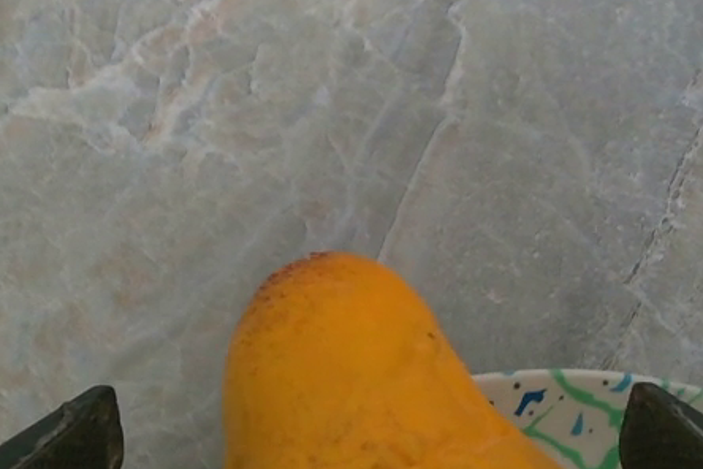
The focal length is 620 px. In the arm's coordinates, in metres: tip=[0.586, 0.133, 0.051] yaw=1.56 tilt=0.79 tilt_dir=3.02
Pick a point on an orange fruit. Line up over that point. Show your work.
Orange fruit: pixel (387, 461)
Spot straight below the gripper: (373, 419)
Offset right in the image ~ -0.001 m
Offset up in the image ~ -0.004 m
Image right, in the arm's axes = (cos(yaw), sin(yaw)) = (cos(1.56), sin(1.56)) = (0.011, 1.000)
Image up, in the arm's axes = (-sin(yaw), cos(yaw)) = (-1.000, 0.011)
Move = offset right * image right + offset up * image up = -0.001 * (0.011, 1.000) + (-0.004) * (-1.000, 0.011) = (0.004, -0.001) m
New position = tip + move = (0.586, 0.133) + (0.004, -0.001) = (0.590, 0.132) m
Distance to move = sqrt(0.004**2 + (-0.001)**2) = 0.004 m
Lined up to begin with (within 0.02 m)? 0.004 < 0.02, so yes
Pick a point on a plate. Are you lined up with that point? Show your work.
Plate: pixel (569, 401)
Spot straight below the gripper: (373, 419)
Offset right in the image ~ 0.045 m
Offset up in the image ~ 0.002 m
Image right, in the arm's axes = (cos(yaw), sin(yaw)) = (cos(1.56), sin(1.56)) = (0.011, 1.000)
Image up, in the arm's axes = (-sin(yaw), cos(yaw)) = (-1.000, 0.011)
Move = offset right * image right + offset up * image up = 0.045 * (0.011, 1.000) + 0.002 * (-1.000, 0.011) = (-0.002, 0.045) m
New position = tip + move = (0.586, 0.133) + (-0.002, 0.045) = (0.584, 0.178) m
Distance to move = sqrt((-0.002)**2 + 0.045**2) = 0.045 m
Lined up (within 0.02 m)? 0.045 >= 0.02, so no
